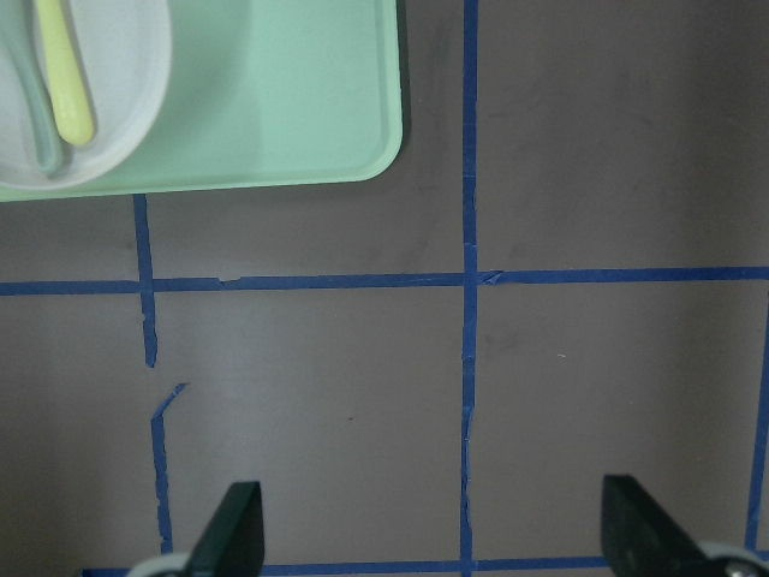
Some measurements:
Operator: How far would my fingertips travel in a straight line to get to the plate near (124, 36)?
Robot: 38 cm.
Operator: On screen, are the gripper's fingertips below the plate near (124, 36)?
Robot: Yes.
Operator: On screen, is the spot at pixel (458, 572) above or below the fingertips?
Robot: Below.
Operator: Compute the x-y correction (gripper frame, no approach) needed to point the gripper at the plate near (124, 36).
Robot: 20 cm left and 21 cm up.
